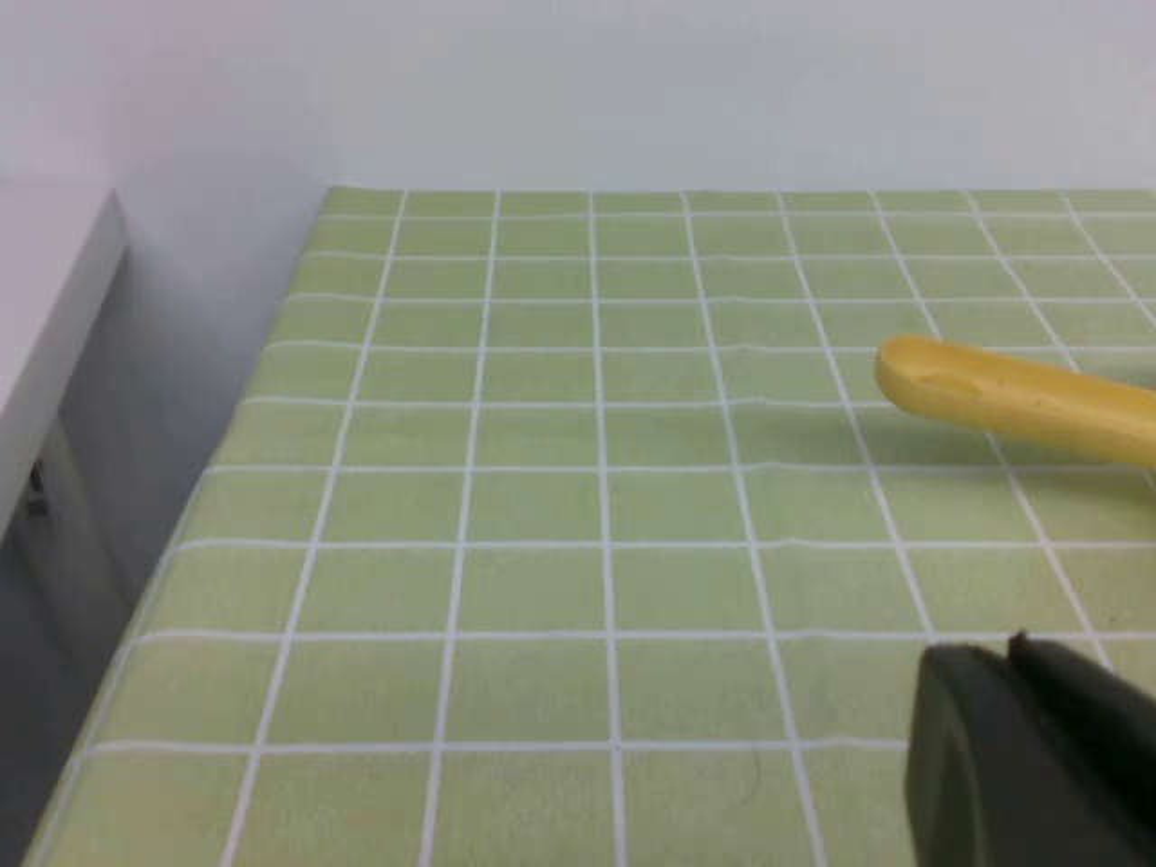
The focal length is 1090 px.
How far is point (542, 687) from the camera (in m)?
0.319
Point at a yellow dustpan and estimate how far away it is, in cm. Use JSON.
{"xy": [945, 380], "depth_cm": 34.4}
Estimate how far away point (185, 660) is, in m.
0.327
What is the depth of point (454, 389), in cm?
43.8
